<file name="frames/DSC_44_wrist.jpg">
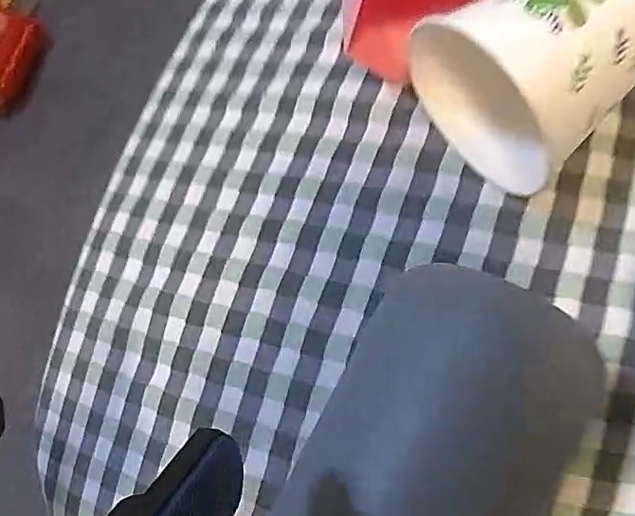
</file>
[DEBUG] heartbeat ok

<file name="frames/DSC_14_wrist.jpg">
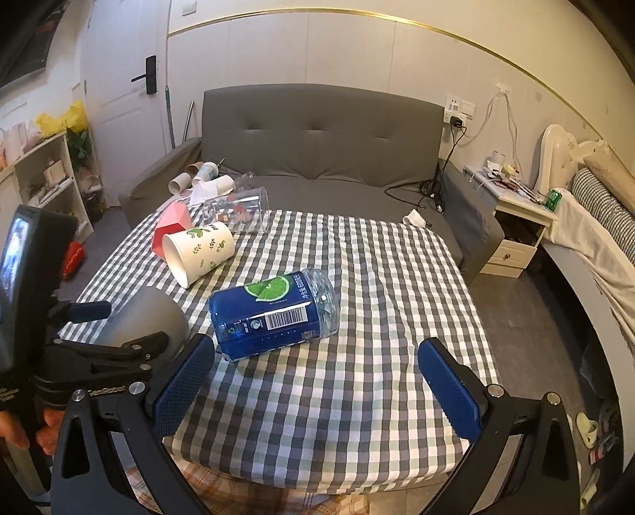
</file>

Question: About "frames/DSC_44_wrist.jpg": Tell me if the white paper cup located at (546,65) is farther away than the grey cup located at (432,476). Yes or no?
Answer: Yes.

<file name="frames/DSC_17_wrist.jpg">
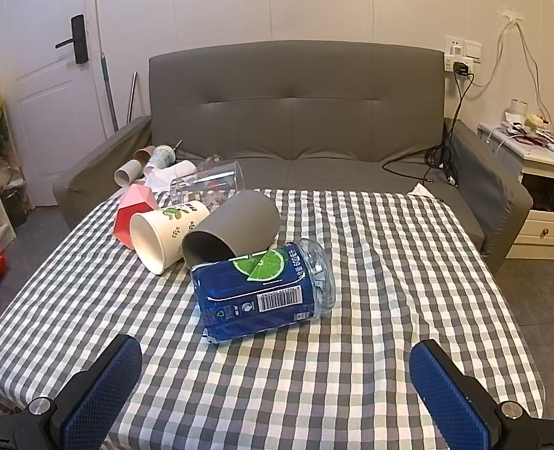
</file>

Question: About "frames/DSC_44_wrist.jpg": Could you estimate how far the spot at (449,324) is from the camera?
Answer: It's 5.5 inches away.

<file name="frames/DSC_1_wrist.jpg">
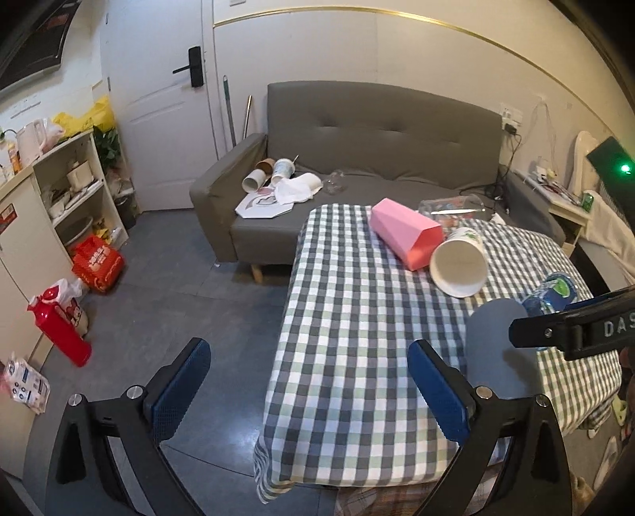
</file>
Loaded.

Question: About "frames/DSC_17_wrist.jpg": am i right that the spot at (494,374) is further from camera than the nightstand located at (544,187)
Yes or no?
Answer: No.

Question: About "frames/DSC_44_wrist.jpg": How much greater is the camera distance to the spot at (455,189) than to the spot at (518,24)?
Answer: The spot at (455,189) sits 2.4 inches further back.

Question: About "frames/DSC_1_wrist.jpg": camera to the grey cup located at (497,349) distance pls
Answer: Depth: 5.6 inches.

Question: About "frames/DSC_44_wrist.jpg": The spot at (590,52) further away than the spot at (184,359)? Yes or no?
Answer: No.

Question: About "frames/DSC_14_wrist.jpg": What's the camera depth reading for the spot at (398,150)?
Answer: Depth: 38.5 inches.

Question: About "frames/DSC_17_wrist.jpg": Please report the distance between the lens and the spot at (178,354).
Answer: 10.0 inches, roughly.

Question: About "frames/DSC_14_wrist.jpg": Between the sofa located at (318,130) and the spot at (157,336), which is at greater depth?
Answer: That's the sofa located at (318,130).

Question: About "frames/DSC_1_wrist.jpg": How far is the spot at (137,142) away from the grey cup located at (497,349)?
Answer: approx 75.3 inches

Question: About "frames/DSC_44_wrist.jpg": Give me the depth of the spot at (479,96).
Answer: Estimated at 8.1 inches.

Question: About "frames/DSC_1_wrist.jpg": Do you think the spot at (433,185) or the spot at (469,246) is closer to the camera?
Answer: The spot at (469,246) is closer.

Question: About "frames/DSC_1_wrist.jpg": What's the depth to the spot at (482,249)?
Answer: Roughly 8.8 inches from the viewpoint.

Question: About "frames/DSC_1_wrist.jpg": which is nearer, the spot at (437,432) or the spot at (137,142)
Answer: The spot at (437,432), it seems.

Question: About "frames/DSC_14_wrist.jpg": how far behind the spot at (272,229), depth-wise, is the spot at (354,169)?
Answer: Roughly 25.9 inches.

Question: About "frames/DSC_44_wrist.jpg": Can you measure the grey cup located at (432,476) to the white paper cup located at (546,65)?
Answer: That's roughly 4.8 inches.

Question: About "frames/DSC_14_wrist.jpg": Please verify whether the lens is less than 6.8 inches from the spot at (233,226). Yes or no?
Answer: No.

